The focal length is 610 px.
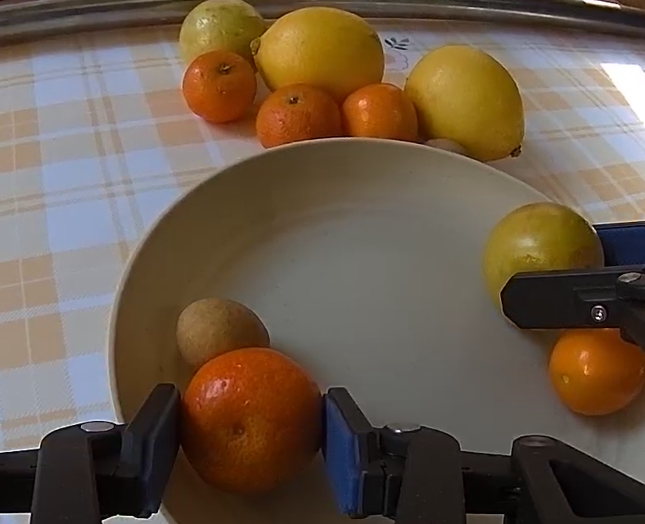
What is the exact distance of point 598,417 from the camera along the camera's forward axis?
7.80 inches

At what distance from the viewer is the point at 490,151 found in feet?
0.90

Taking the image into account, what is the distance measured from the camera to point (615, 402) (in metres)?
0.18

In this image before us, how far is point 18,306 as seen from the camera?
0.20 meters

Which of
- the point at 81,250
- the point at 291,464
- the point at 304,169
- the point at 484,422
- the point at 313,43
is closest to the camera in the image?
the point at 291,464

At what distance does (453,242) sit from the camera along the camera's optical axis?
0.813ft

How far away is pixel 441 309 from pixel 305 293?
51 millimetres

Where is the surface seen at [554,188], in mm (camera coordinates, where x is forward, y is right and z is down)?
(302, 121, -37)

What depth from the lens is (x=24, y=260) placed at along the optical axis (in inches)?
8.29

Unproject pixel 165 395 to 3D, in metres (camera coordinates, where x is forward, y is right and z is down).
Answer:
(0.137, -0.036, 0.031)

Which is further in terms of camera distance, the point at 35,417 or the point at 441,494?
the point at 35,417

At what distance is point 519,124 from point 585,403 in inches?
5.56

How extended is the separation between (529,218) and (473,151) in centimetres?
7.5

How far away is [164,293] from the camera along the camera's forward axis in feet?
0.61

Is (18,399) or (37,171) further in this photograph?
(37,171)

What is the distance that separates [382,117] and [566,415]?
5.76 inches

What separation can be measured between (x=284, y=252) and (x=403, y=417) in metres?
0.08

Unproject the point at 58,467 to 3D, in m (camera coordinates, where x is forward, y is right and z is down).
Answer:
(0.083, -0.039, 0.032)

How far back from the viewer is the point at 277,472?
0.14m

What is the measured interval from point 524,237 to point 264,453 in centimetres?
12.1

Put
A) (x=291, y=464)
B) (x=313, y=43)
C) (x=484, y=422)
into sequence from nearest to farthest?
(x=291, y=464), (x=484, y=422), (x=313, y=43)

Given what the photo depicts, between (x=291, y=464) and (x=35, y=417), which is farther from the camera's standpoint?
(x=35, y=417)

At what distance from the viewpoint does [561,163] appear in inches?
12.60
